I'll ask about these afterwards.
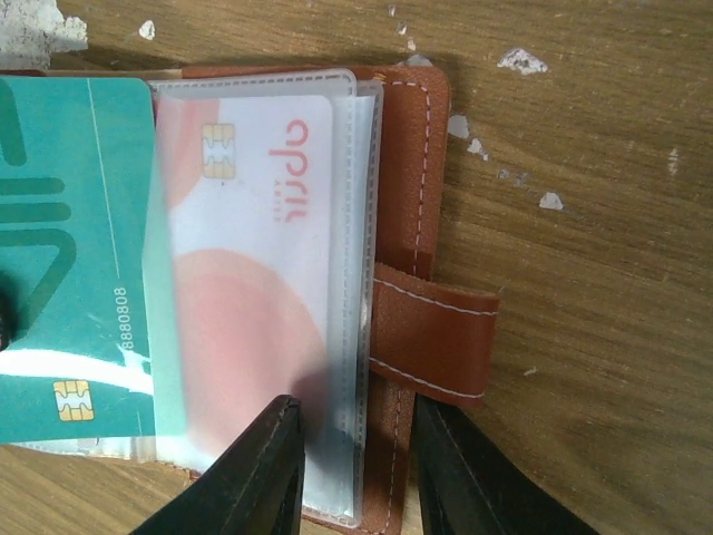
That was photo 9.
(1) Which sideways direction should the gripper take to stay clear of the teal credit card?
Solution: Right.
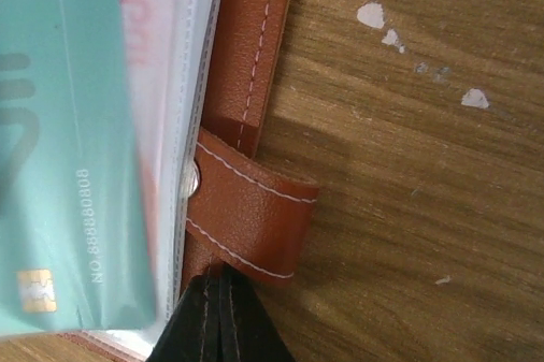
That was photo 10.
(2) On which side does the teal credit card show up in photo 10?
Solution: Left.
